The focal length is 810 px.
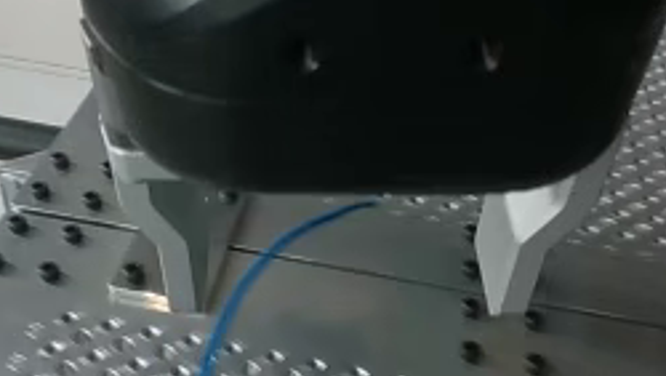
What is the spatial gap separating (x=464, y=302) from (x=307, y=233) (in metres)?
0.095

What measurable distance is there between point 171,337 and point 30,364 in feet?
0.211

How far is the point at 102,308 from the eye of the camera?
38.6cm

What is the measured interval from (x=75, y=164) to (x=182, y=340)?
0.154 meters

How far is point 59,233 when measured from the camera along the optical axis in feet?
1.396

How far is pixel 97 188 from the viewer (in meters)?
0.459

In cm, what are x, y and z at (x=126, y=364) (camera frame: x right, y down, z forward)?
(-9.4, 8.0, 36.0)

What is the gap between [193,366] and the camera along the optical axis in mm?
363

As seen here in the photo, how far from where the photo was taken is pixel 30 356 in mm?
357

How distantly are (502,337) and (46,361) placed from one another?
0.715 ft

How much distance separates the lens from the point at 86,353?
36.2cm

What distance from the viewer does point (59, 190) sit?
453 millimetres

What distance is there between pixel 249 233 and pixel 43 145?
18.6 centimetres

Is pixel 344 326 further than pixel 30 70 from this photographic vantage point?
No

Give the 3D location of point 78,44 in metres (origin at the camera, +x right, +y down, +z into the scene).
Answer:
(-0.560, -0.316, 1.786)

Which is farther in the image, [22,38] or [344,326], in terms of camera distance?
[22,38]

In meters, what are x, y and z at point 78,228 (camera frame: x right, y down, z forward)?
(-0.136, 0.021, 0.425)

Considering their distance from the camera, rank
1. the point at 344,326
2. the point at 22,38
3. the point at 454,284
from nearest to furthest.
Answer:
the point at 344,326 → the point at 454,284 → the point at 22,38

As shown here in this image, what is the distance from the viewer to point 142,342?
0.371m

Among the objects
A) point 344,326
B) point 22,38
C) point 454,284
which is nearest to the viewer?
point 344,326

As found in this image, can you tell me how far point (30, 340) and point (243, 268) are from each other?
0.112 metres

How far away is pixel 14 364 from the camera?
1.157ft

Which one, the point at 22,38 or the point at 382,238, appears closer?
the point at 382,238
